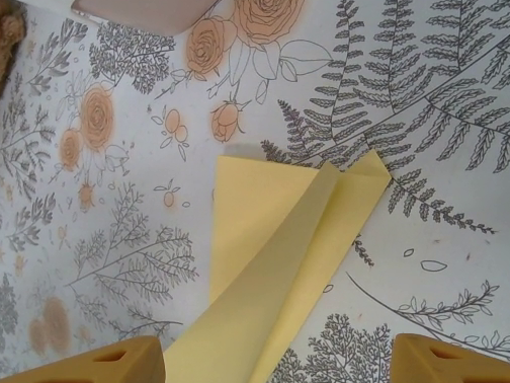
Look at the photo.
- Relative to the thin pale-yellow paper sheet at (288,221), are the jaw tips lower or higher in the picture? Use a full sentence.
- The jaw tips are lower in the picture.
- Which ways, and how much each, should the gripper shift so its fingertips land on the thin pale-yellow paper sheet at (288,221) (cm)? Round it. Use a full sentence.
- In the tool frame, the thin pale-yellow paper sheet is offset from the fingertips by 0 cm to the right, 0 cm up and 7 cm forward.
